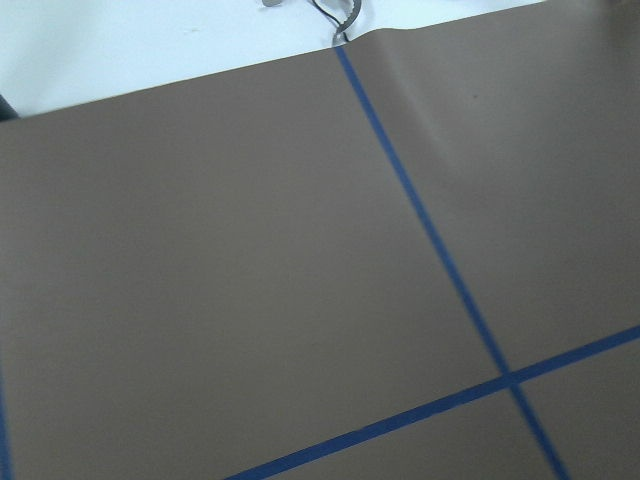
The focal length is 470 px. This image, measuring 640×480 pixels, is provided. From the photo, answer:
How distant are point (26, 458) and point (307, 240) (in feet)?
0.941

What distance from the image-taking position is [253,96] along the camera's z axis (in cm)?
50.8

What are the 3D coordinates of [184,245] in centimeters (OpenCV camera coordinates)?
(-12.7, 0.3, 43.5)

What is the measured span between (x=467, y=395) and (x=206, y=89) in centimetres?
40.5

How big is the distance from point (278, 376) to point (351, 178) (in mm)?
203

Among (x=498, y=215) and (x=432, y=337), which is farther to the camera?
(x=498, y=215)

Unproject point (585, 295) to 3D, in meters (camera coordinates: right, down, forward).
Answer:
(0.236, 0.047, 0.414)

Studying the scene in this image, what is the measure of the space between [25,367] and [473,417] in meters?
0.372

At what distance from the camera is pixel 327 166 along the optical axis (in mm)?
471

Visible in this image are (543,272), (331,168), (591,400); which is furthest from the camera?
(331,168)

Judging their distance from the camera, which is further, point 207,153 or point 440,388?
point 207,153

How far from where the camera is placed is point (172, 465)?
359 millimetres

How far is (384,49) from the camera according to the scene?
53.6 centimetres

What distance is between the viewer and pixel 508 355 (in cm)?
39.2

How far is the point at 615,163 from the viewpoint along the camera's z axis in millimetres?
472

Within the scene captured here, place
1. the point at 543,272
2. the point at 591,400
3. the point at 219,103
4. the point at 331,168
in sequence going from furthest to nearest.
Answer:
the point at 219,103 → the point at 331,168 → the point at 543,272 → the point at 591,400

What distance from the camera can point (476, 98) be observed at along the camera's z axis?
1.663 feet

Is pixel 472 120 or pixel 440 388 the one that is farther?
pixel 472 120

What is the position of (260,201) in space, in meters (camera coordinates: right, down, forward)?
(-0.059, -0.040, 0.454)

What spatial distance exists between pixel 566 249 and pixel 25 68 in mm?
618

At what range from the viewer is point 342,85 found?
51.5 centimetres

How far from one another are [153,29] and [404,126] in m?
0.331

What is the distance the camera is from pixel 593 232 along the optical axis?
44.0 cm
